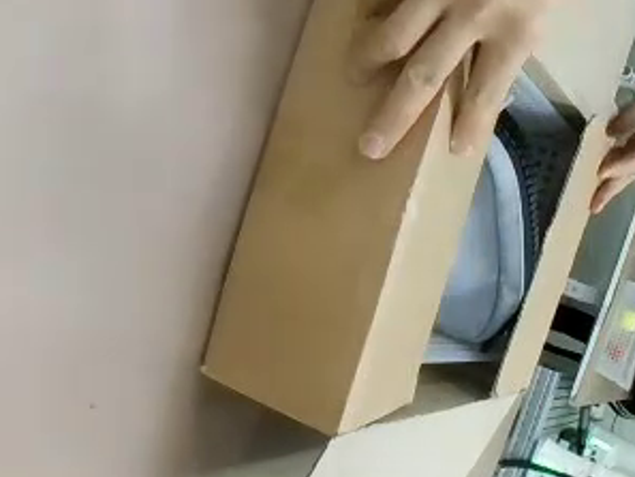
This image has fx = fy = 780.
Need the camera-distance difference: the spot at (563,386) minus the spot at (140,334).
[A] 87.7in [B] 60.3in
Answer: B
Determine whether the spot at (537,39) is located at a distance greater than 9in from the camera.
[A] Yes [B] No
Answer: A
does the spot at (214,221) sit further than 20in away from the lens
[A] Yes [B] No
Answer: B
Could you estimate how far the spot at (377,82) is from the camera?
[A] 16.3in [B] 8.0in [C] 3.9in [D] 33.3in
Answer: A
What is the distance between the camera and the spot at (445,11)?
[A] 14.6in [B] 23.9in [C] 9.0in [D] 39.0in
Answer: A
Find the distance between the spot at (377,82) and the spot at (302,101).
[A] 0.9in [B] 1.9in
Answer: B
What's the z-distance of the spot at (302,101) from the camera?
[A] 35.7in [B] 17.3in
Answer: B
